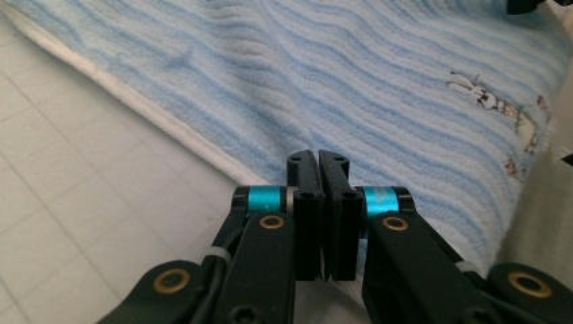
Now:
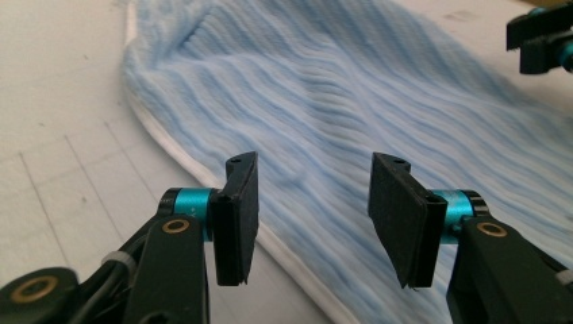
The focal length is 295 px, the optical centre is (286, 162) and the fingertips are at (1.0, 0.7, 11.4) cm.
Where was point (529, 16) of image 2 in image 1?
out of view
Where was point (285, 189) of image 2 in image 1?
[170, 70]
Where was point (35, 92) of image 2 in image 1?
out of view
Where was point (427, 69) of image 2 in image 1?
out of view
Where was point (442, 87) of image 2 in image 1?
out of view
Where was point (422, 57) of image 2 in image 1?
out of view
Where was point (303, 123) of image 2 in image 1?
[193, 14]
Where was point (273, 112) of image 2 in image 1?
[162, 7]
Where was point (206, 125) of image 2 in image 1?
[85, 21]
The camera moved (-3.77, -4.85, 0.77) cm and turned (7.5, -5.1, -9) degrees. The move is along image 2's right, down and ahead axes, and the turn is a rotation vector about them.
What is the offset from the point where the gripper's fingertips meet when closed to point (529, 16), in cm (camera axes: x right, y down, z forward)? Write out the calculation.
Match in image 1: out of view, so can't triangulate
Estimated depth ≈ 21.8 cm
Right of the camera ≈ 18.1 cm
Down from the camera ≈ -10.9 cm
From the fingertips = (right, down, depth) − fingertips = (18.1, -10.9, 21.8) − (1.0, 0.7, 11.4) = (17.1, -11.6, 10.4) cm
Between the fingers? no
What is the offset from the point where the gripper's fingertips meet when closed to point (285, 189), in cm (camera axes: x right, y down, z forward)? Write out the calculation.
Match in image 1: (170, 70)
Lens distortion: small
Without the rotation = (170, 70) rotated by (-7.5, 5.1, 9) degrees = (214, 99)
Disparity in y = 99 − 189 = -90 px
Pixels from centre = 99 − 162 = -63 px
Depth = (focal length × move down − pixels from centre × move ahead) ÷ disparity = (295 × (-4.85) − (-63) × 0.77) ÷ (-90) = (-1430.75 − (-48.51)) ÷ (-90) = -1382.24 ÷ (-90) = 15.4 cm
Right of the camera = (x − centre x) × depth ÷ focal length = (285 − 286) × 15.4 ÷ 295 = -0.1 cm
Down from the camera = (y − centre y) × depth ÷ focal length = (189 − 162) × 15.4 ÷ 295 = 1.4 cm
From the fingertips = (right, down, depth) − fingertips = (-0.1, 1.4, 15.4) − (1.0, 0.7, 11.4) = (-1.1, 0.7, 4.0) cm
Between the fingers? no
